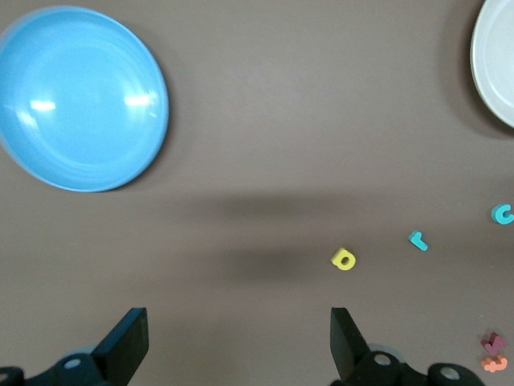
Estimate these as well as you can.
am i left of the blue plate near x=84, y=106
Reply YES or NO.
NO

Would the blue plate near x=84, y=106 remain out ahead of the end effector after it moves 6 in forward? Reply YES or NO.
YES

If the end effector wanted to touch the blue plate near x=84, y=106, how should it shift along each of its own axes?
7.7 in left; 5.9 in up; 8.4 in forward

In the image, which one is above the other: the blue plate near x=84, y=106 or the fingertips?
the blue plate near x=84, y=106

